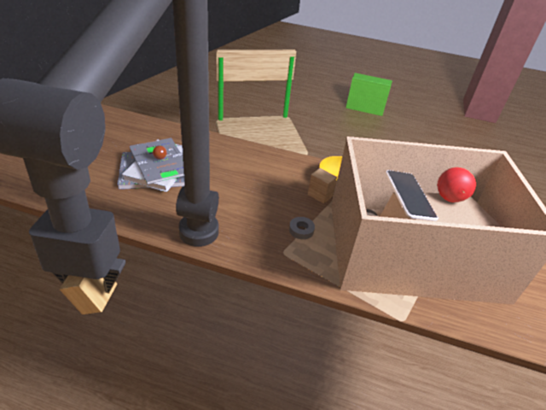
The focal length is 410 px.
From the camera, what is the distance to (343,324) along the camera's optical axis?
193.6 centimetres

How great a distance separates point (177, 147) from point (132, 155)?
0.440 feet

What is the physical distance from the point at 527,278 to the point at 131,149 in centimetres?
106.2

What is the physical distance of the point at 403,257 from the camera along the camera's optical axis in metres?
0.862

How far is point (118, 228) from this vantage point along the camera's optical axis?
3.369 ft

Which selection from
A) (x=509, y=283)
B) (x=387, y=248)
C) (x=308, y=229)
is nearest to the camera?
(x=387, y=248)

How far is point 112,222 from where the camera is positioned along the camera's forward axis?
1.621 feet

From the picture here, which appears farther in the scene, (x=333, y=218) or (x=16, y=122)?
(x=333, y=218)

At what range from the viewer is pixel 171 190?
1.153 metres

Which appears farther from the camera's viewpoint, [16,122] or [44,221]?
[44,221]

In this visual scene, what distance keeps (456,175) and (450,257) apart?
20.9 centimetres

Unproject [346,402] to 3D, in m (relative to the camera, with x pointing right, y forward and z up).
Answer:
(0.295, 1.660, -0.790)

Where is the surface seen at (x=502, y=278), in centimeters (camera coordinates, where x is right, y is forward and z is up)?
(49.3, 89.2, -15.7)

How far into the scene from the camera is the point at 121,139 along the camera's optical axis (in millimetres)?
1323

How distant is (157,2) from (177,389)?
59.44 inches

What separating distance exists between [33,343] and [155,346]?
1.645 ft

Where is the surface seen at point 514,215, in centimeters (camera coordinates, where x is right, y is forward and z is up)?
(55.9, 96.2, -2.5)

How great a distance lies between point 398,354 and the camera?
72.45 inches

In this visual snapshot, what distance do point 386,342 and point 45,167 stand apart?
1.780m

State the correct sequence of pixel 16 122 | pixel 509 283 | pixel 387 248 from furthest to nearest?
1. pixel 509 283
2. pixel 387 248
3. pixel 16 122

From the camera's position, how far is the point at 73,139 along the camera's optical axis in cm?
38.4

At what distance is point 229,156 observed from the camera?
1302 millimetres
